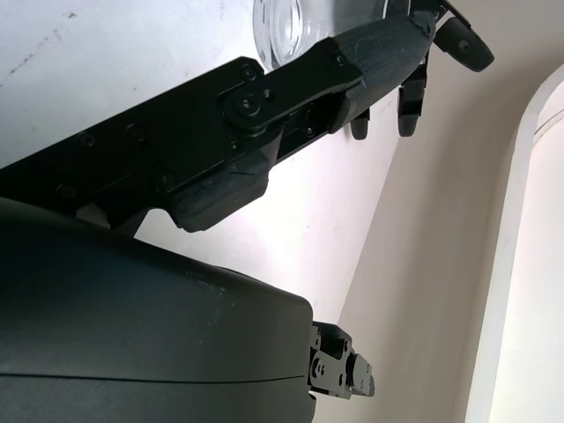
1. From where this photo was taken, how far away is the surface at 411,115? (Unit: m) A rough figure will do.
0.39 metres
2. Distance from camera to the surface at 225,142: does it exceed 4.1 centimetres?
Yes
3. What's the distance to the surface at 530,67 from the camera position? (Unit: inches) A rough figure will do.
33 inches
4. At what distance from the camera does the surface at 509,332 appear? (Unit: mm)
692 millimetres
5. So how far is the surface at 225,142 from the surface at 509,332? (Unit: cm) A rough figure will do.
81 centimetres
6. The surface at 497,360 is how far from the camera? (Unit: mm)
596 millimetres
